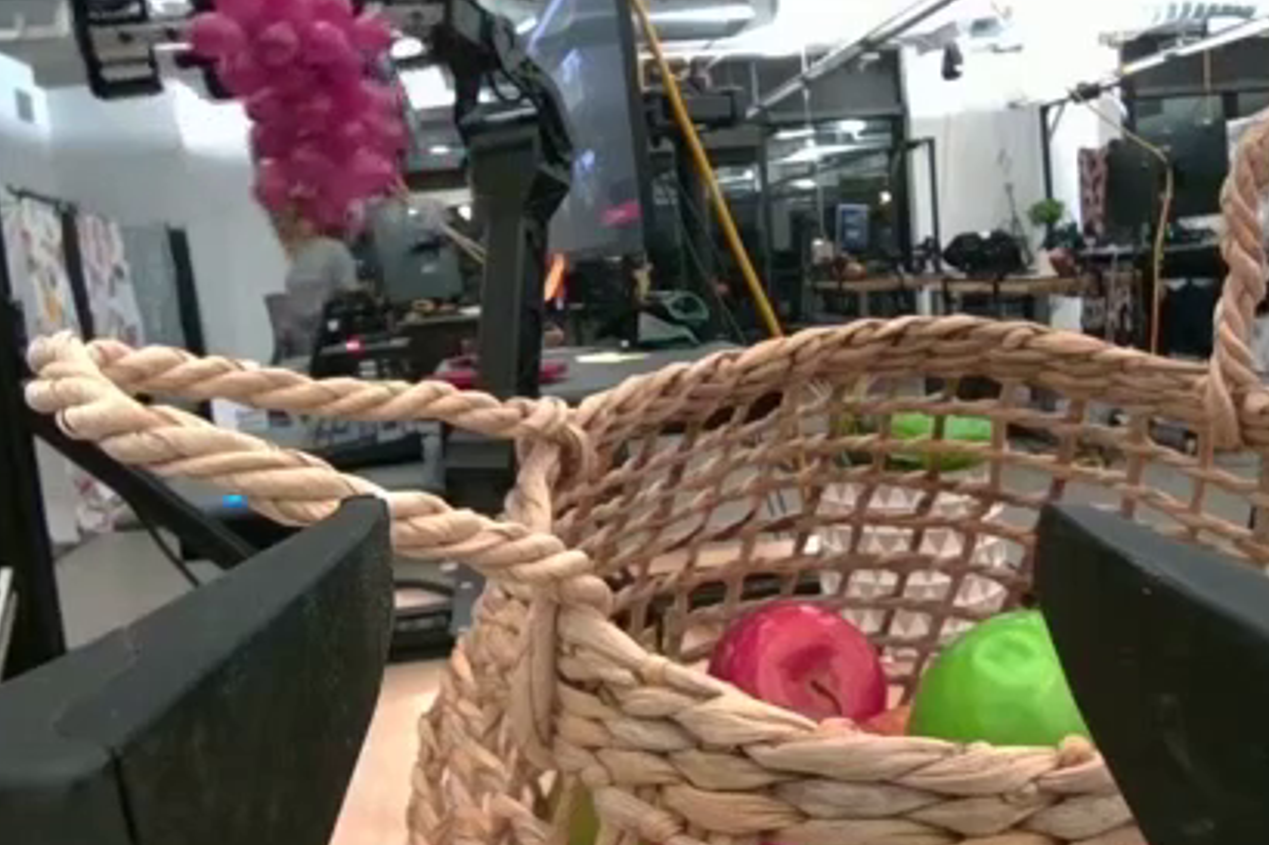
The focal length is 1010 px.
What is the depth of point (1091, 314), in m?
5.092
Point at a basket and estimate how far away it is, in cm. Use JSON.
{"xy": [728, 481], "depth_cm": 43.0}
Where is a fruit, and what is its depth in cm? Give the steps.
Position in the image: (800, 657)
Endpoints: (728, 630), (885, 687)
Size in pixels = √((885 - 728)² + (687 - 630)²) = 167 px
Actual size ≈ 6.9 cm
Depth = focal length × actual size / size in pixels = 1010 × 6.9 / 167 = 41.7 cm
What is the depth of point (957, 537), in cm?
46.5
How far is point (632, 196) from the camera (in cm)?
109.9
